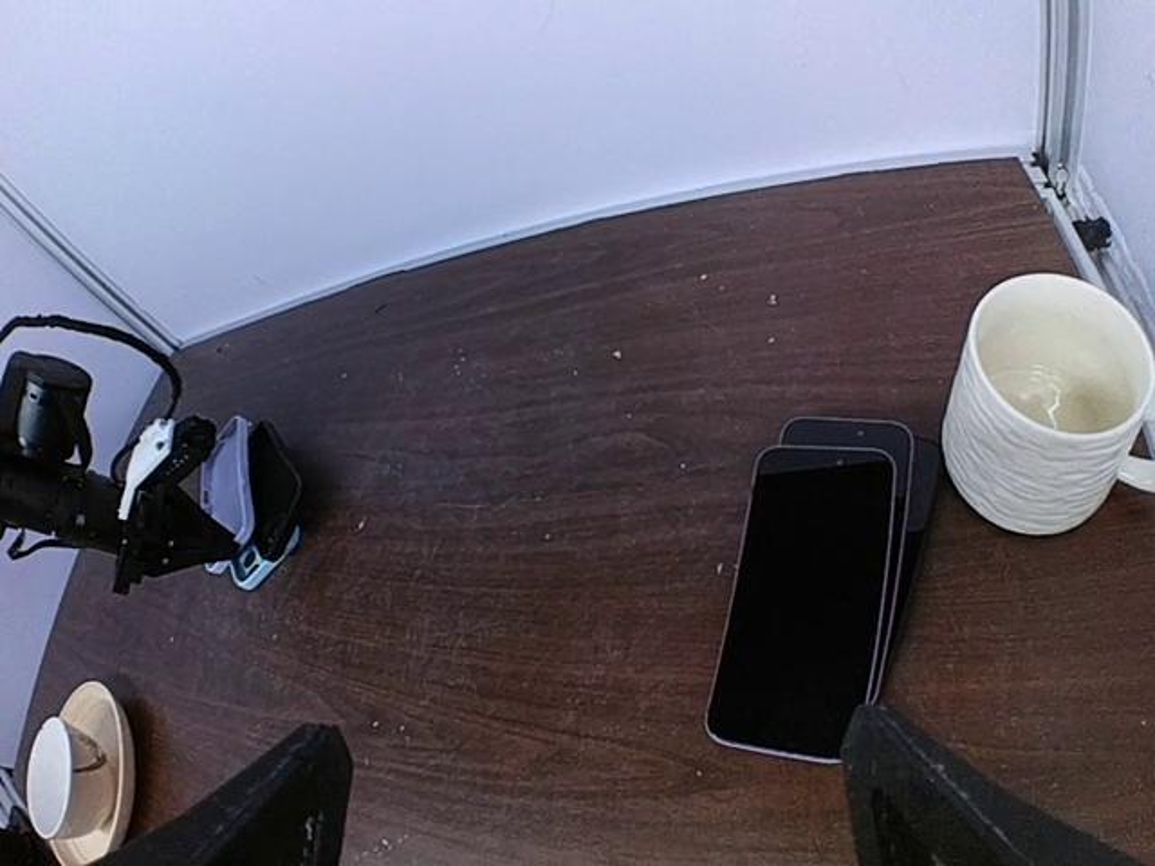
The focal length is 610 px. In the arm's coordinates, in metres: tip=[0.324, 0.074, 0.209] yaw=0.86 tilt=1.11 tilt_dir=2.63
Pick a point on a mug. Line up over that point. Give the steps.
Mug: at (1049, 406)
Where the gripper would land: (763, 792)
Offset right in the image ~ 0.191 m
Offset up in the image ~ 0.155 m
Image right, in the arm's axes = (cos(yaw), sin(yaw)) = (cos(0.86), sin(0.86)) = (0.652, 0.758)
Image up, in the arm's axes = (-sin(yaw), cos(yaw)) = (-0.758, 0.652)
Move = offset right * image right + offset up * image up = 0.191 * (0.652, 0.758) + 0.155 * (-0.758, 0.652) = (0.007, 0.246) m
Goal = tip + move = (0.324, 0.074) + (0.007, 0.246) = (0.331, 0.320) m
Distance to move = sqrt(0.007**2 + 0.246**2) = 0.246 m
Already lined up (within 0.02 m)? 0.246 >= 0.02, so no
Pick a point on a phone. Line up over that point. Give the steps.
Phone: at (796, 659)
Where the gripper would land: (763, 792)
Offset right in the image ~ 0.024 m
Offset up in the image ~ 0.056 m
Image right, in the arm's axes = (cos(yaw), sin(yaw)) = (cos(0.86), sin(0.86)) = (0.652, 0.758)
Image up, in the arm's axes = (-sin(yaw), cos(yaw)) = (-0.758, 0.652)
Move = offset right * image right + offset up * image up = 0.024 * (0.652, 0.758) + 0.056 * (-0.758, 0.652) = (-0.027, 0.055) m
Goal = tip + move = (0.324, 0.074) + (-0.027, 0.055) = (0.297, 0.129) m
Distance to move = sqrt((-0.027)**2 + 0.055**2) = 0.061 m
Already lined up (within 0.02 m)? 0.061 >= 0.02, so no
